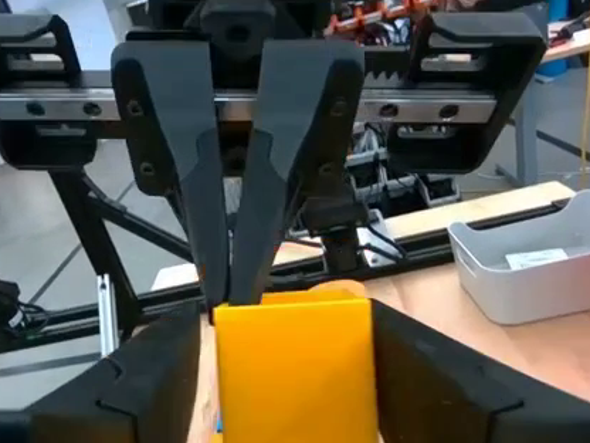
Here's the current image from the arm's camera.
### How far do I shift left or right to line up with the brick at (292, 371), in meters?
0.002 metres to the right

